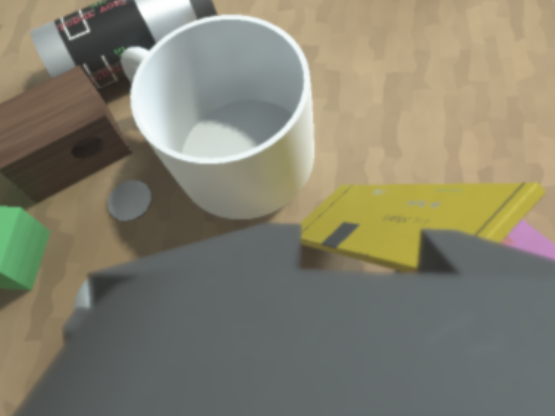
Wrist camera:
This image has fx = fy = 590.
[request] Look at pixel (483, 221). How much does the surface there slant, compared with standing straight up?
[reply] 35°
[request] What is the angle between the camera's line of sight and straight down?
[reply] 25°
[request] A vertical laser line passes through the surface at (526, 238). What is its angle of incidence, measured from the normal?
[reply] 0°
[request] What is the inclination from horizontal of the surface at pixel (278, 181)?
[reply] 87°
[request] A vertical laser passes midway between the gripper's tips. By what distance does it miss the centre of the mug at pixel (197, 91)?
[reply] 6 inches
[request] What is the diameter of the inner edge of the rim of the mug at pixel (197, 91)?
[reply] 3 inches
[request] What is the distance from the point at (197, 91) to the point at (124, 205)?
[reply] 3 inches
